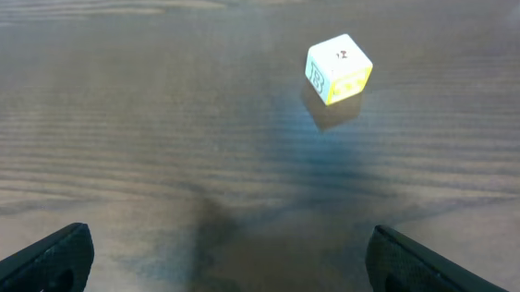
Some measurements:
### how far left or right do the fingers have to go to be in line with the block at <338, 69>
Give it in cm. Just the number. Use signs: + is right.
7.1

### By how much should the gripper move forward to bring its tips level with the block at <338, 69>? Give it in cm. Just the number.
11.8

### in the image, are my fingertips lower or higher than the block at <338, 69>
lower

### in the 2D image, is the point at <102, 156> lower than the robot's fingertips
no

